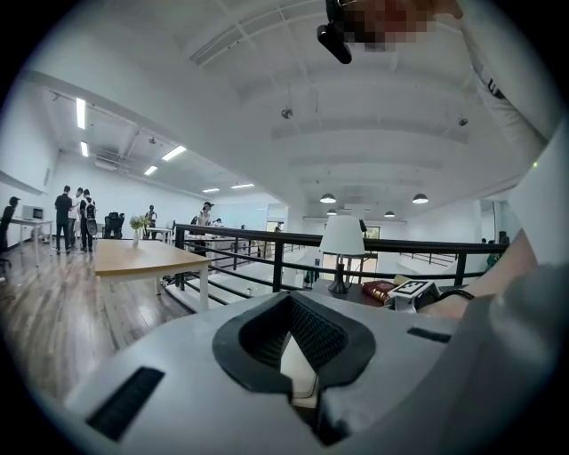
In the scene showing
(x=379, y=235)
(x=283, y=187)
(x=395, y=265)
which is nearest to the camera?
(x=283, y=187)

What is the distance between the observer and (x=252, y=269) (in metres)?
2.909

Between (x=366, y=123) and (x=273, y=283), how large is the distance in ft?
13.103

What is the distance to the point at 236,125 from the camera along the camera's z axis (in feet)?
7.479

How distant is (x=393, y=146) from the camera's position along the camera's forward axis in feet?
9.766

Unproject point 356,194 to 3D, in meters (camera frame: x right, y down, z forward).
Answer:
(3.679, -1.669, 6.339)

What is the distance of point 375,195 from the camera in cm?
608.5

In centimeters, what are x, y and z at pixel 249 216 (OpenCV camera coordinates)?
(-160.5, -45.7, 588.6)

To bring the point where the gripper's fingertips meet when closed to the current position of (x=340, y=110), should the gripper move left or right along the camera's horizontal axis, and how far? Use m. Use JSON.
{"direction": "right", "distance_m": 1.257}

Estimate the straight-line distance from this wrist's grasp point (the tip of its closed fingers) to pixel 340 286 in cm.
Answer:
59.7

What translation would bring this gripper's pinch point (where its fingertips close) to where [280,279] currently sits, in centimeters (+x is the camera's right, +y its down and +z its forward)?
(-4.5, 35.7, 88.8)

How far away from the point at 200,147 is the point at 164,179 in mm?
4741

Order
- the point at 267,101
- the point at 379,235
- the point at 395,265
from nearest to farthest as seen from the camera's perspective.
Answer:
the point at 267,101 < the point at 395,265 < the point at 379,235

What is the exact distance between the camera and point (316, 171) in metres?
5.033

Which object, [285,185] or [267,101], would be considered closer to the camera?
[267,101]

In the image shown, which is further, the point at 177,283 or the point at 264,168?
the point at 264,168

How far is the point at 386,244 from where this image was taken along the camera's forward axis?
734 millimetres

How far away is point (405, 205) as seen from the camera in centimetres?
591.6

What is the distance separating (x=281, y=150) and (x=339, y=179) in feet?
8.984

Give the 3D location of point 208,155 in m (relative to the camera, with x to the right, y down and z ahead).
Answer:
(-1.302, -1.216, 1.944)

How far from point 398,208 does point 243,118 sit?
320.72 inches

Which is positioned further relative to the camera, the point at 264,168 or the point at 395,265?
the point at 395,265

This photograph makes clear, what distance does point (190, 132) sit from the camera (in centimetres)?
153.5

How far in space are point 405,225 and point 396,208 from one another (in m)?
1.108

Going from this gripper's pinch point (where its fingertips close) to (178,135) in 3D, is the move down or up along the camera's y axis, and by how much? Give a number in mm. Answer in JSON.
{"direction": "up", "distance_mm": 1342}

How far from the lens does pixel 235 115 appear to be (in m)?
2.175

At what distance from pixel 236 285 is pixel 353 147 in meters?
4.735
